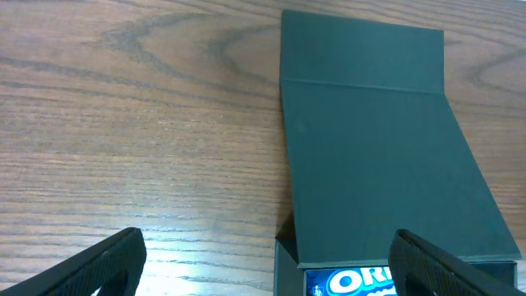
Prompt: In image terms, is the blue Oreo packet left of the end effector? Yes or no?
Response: No

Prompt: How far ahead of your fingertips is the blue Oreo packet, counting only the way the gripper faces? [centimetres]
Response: 9.6 cm.

